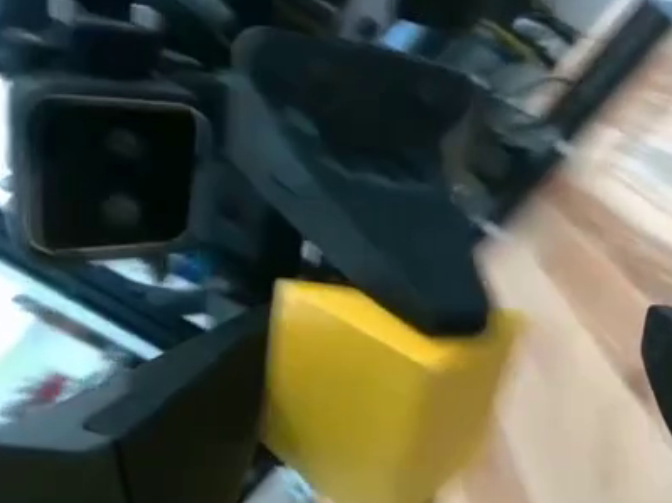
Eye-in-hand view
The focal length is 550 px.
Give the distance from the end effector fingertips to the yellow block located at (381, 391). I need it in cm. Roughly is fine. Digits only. 4
